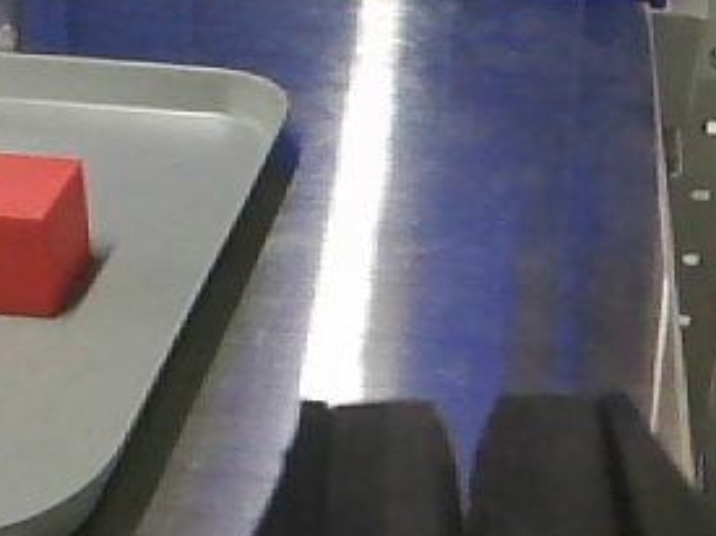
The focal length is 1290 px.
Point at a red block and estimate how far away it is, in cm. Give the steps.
Position in the image: (3, 219)
Edges: (0, 314), (9, 155)
Size in the image = sqrt((9 - 0)^2 + (314 - 155)^2) = 159 px
True size: about 4.8 cm
Distance from the camera = focal length * true size / size in the image = 1290 * 4.8 / 159 = 38.9 cm
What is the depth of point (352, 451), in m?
0.102
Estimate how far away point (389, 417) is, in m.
0.108
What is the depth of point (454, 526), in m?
0.095
